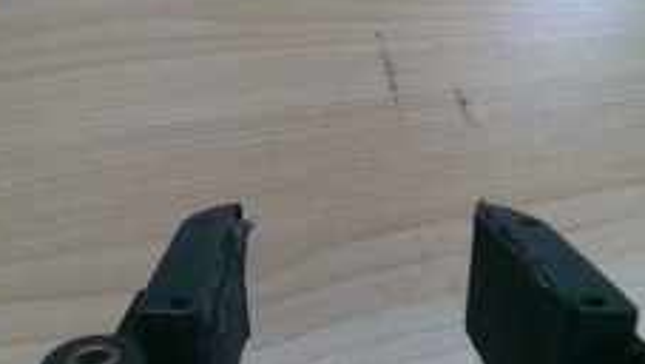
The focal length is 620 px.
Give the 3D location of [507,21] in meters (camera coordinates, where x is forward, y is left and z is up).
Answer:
(0.227, -0.066, 0.057)

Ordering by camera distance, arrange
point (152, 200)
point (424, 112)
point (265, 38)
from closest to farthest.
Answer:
point (152, 200) < point (424, 112) < point (265, 38)

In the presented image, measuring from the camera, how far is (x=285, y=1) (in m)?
0.234

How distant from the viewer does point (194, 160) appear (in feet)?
0.626

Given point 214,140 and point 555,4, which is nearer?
point 214,140

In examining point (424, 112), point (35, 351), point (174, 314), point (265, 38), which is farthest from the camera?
point (265, 38)

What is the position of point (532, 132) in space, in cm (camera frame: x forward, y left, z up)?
(19.7, -6.6, 1.5)

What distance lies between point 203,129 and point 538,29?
0.123m

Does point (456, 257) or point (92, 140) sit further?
point (92, 140)

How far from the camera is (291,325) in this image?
15.9cm

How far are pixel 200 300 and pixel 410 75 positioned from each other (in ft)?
0.496

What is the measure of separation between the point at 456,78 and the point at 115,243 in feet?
0.400

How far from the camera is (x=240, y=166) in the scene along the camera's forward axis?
18.9 centimetres

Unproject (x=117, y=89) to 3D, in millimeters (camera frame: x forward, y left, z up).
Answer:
(209, 70, 31)

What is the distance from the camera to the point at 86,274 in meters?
0.167

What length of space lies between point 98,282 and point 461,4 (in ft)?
0.527

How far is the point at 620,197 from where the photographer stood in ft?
0.599

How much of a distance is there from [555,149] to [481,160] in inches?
0.92

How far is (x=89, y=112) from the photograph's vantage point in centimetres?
20.3

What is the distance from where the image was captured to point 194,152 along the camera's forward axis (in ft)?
0.633

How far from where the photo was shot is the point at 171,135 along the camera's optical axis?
0.197m

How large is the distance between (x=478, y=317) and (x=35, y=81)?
0.564 feet

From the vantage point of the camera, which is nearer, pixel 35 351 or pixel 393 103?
pixel 35 351
